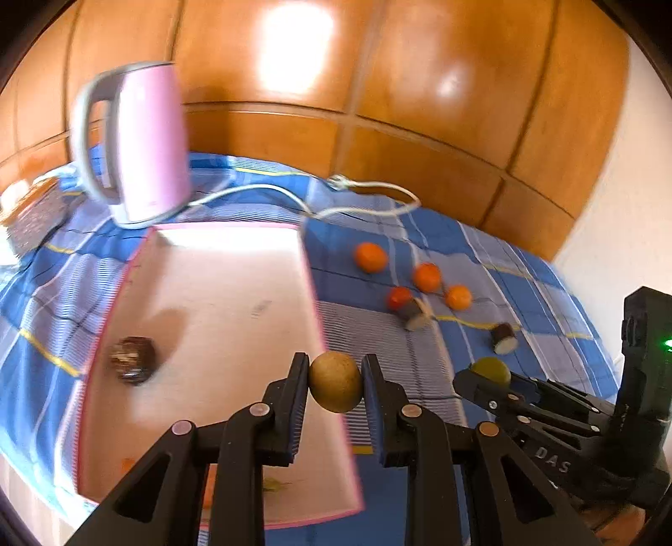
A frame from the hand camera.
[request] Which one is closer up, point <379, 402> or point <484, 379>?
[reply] point <379, 402>
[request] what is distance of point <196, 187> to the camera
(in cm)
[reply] 40.3
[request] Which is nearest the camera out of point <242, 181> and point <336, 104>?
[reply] point <336, 104>
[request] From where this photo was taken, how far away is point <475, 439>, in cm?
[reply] 6.4
